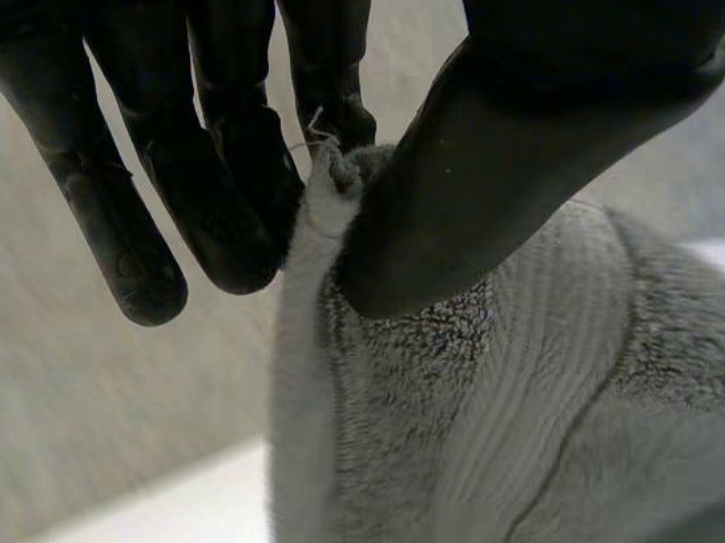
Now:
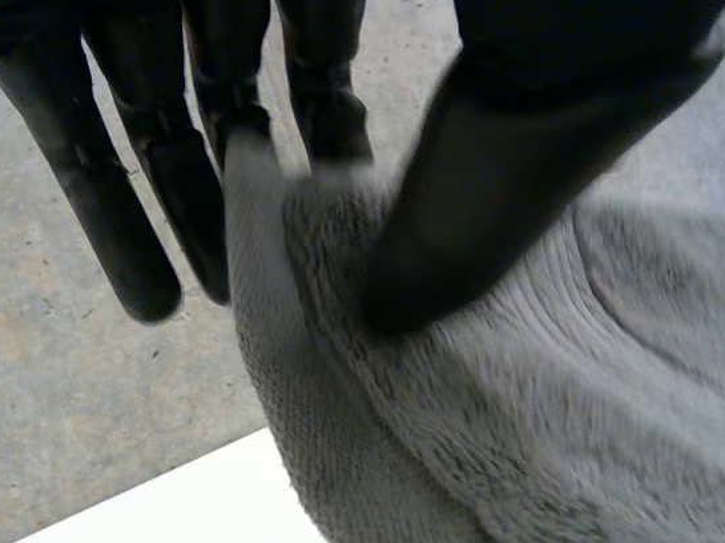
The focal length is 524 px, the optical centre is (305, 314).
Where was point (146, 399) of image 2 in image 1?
[197, 415]
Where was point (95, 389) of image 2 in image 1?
[164, 409]
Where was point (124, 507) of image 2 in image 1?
[184, 489]
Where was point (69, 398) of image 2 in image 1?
[148, 416]
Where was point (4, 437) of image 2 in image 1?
[110, 441]
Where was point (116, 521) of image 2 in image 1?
[180, 500]
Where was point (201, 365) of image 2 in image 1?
[233, 390]
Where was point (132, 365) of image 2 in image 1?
[187, 393]
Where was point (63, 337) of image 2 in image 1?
[142, 377]
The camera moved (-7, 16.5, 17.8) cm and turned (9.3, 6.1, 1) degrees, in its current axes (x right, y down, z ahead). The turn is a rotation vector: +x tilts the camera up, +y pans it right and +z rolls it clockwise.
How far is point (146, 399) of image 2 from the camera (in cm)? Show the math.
Match in image 1: (197, 415)
Lens distortion: small
Corrected for the turn = (197, 415) rotated by (-9.3, -6.1, -1) degrees = (133, 514)
Disparity in y = 514 - 399 = 115 px
Pixels from centre = 514 - 314 = 200 px
Depth = (focal length × move down - pixels from centre × move ahead) / disparity = (524 × 16.5 - 200 × 17.8) / 115 = (8646 - 3560) / 115 = 5086 / 115 = 44.2 cm
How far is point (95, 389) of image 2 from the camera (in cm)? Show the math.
Match in image 1: (164, 409)
Lens distortion: small
Corrected for the turn = (164, 409) rotated by (-9.3, -6.1, -1) degrees = (97, 509)
Disparity in y = 509 - 389 = 120 px
Pixels from centre = 509 - 314 = 195 px
Depth = (focal length × move down - pixels from centre × move ahead) / disparity = (524 × 16.5 - 195 × 17.8) / 120 = (8646 - 3471) / 120 = 5175 / 120 = 43.1 cm
